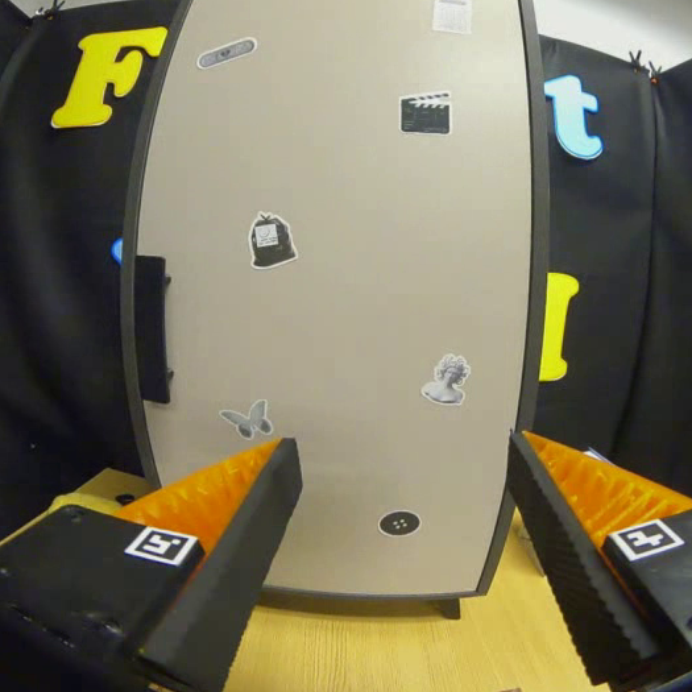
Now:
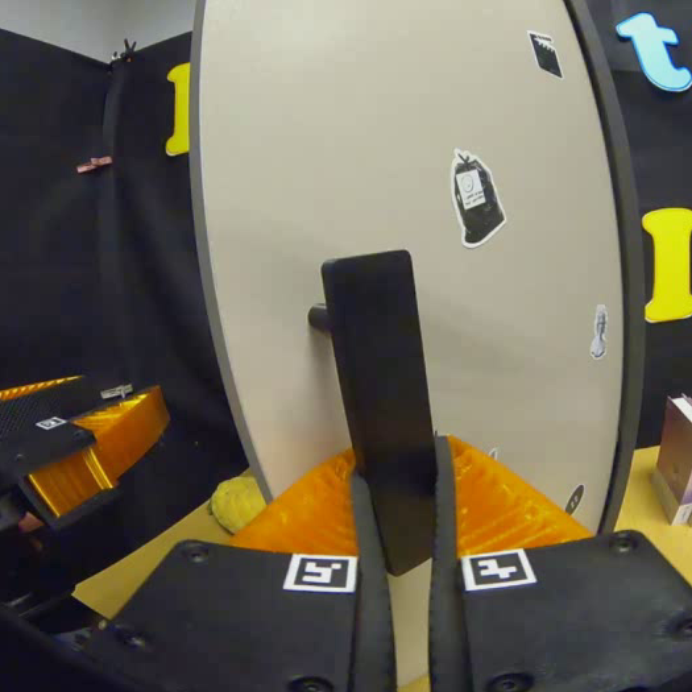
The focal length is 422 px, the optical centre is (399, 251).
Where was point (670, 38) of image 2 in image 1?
[590, 105]
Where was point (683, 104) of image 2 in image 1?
[586, 171]
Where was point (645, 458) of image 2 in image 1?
hidden
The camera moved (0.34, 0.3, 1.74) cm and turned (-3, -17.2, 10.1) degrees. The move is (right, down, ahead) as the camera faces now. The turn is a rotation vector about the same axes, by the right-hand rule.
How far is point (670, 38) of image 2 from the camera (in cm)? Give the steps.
Same point in image 1: (590, 105)
Lens distortion: too large to triangulate
Estimated depth ≈ 81.5 cm
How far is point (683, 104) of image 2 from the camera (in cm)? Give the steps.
Same point in image 1: (586, 171)
Lens distortion: too large to triangulate
Estimated depth ≈ 82.7 cm
